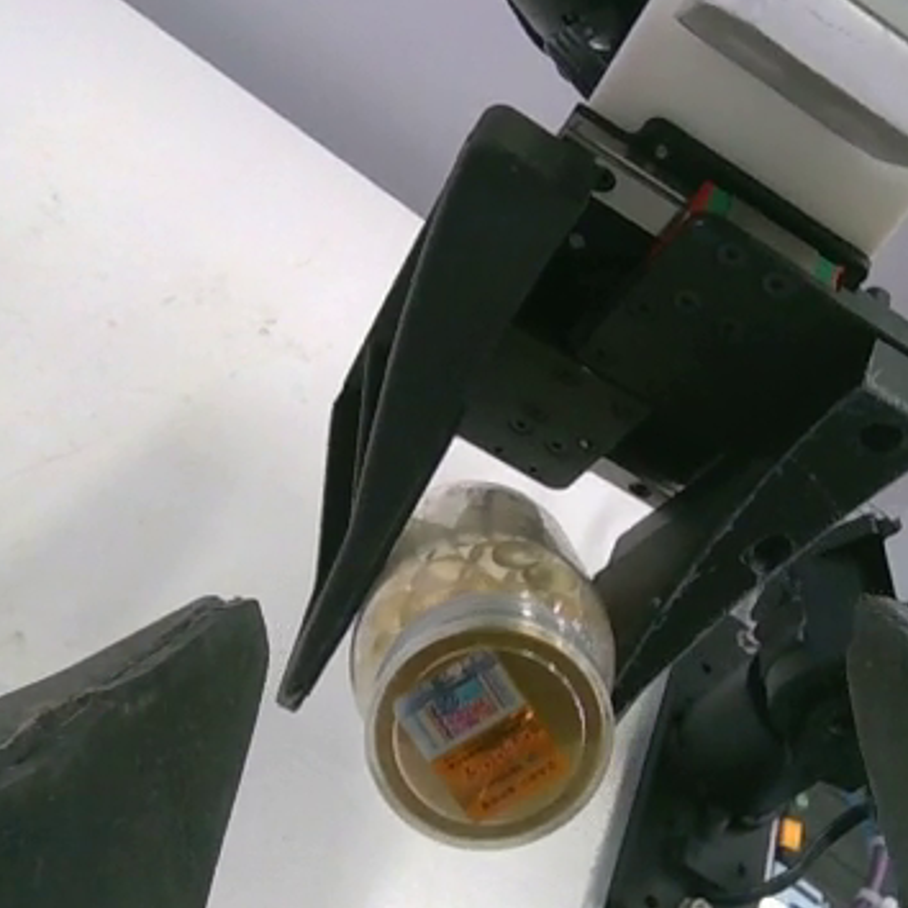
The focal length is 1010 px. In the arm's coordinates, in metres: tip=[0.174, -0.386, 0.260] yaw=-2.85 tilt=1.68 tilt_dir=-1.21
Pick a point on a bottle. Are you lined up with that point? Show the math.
Bottle: pixel (483, 660)
Where the gripper would land if lowered vertically: (502, 671)
Error right in the image ≈ -0.003 m
Error up in the image ≈ 0.000 m
Image right, in the arm's axes = (cos(yaw), sin(yaw)) = (cos(-2.85), sin(-2.85)) = (-0.958, -0.287)
Image up, in the arm's axes = (-sin(yaw), cos(yaw)) = (0.287, -0.958)
Move = error right · image right + error up · image up = -0.003 · (-0.958, -0.287) + 0.000 · (0.287, -0.958) = (0.003, 0.001) m
New position = tip + move = (0.174, -0.386) + (0.003, 0.001) = (0.177, -0.385) m
Length of the move = √(0.003² + 0.001²) = 0.003 m
Lined up (within 0.02 m)? 0.003 < 0.02, so yes
